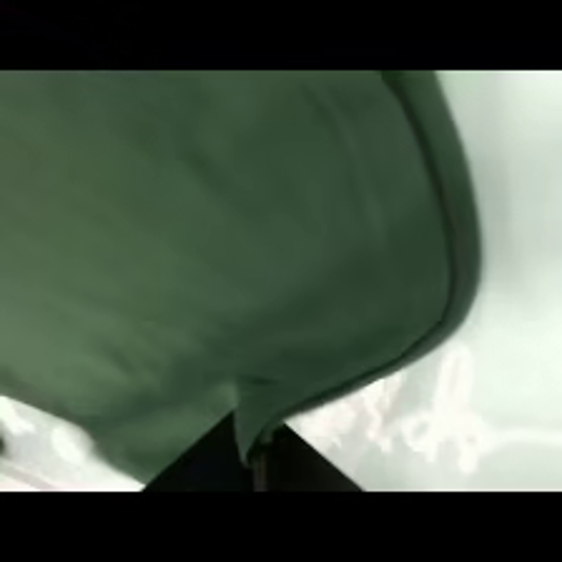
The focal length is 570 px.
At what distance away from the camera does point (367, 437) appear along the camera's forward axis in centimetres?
22.1

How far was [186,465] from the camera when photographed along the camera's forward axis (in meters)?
0.145

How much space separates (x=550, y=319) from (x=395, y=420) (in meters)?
0.068

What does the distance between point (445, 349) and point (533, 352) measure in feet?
0.082

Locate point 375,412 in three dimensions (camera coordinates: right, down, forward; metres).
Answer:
(0.048, 0.037, 0.212)

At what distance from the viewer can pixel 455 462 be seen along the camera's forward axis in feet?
0.661

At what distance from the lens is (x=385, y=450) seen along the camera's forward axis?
0.718 ft

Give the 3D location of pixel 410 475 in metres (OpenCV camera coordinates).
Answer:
(0.063, 0.062, 0.218)

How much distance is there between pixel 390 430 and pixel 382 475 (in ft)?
0.085

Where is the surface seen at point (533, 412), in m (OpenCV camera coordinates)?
(0.087, 0.030, 0.174)

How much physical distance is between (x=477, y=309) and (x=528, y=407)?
0.114 feet

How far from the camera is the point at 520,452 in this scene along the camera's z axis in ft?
0.602

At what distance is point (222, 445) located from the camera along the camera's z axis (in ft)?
0.522

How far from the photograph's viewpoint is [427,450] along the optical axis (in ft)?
0.677

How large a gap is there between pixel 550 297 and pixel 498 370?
2.8 centimetres

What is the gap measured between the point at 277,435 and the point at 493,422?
7.2cm

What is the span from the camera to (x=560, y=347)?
160 mm

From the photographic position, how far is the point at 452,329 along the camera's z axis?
17.6 cm
